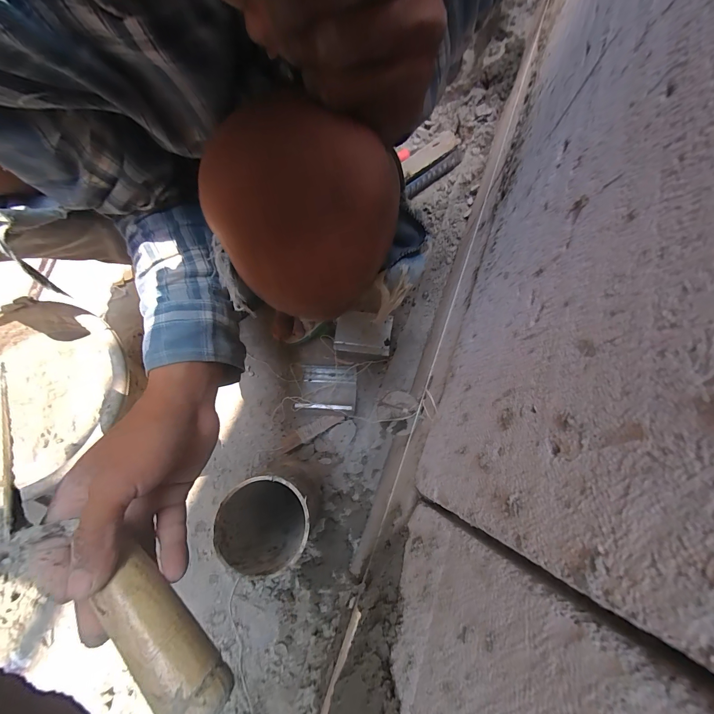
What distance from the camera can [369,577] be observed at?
193 millimetres

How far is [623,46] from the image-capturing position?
13.3 cm

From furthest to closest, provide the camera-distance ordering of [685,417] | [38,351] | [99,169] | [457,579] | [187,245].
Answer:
[38,351]
[187,245]
[99,169]
[457,579]
[685,417]

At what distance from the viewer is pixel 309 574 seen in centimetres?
39.7

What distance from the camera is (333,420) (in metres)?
0.479

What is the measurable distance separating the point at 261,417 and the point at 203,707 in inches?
14.79

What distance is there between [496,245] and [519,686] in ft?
0.799

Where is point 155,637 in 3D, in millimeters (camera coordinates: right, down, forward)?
(-109, 151, 163)

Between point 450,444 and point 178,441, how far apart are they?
0.584 ft

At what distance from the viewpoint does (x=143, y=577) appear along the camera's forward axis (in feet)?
0.586

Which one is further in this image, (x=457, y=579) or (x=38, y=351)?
(x=38, y=351)

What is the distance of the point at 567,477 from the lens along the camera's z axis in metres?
0.071

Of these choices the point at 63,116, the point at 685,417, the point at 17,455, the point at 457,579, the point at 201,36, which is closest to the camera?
the point at 685,417

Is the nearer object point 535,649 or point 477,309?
point 535,649

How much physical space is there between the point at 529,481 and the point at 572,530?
0.068 ft

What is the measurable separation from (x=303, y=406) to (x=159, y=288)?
25.7cm

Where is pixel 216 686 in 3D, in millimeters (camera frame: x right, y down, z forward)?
(-75, 175, 161)

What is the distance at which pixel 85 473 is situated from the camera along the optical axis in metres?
0.190

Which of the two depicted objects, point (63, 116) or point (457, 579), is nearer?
point (457, 579)

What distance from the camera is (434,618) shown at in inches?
4.51

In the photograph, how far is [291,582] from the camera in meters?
0.408

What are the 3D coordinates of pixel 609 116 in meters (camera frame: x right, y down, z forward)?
(0.100, -0.096, 0.120)

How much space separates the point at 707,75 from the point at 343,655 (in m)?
0.281
